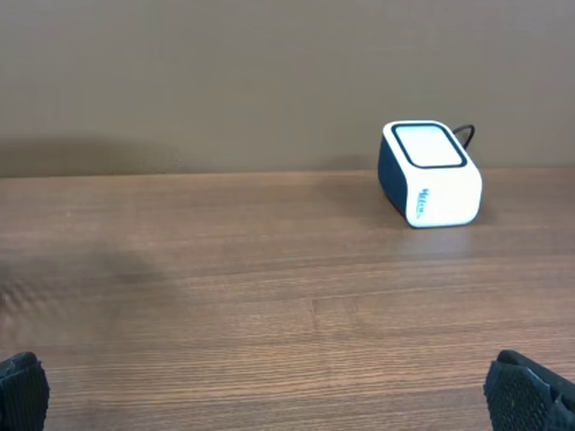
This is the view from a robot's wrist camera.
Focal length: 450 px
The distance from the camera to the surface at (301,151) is 63.0 centimeters.
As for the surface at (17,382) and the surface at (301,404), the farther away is the surface at (301,404).
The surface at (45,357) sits 31.6 centimeters from the camera.
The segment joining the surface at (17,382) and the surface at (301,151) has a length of 56.6 centimeters.
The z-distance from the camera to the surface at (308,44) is 56.0 centimeters.
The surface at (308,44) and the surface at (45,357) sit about 45.0 centimeters from each other.
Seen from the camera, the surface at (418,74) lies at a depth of 59.7 centimeters.
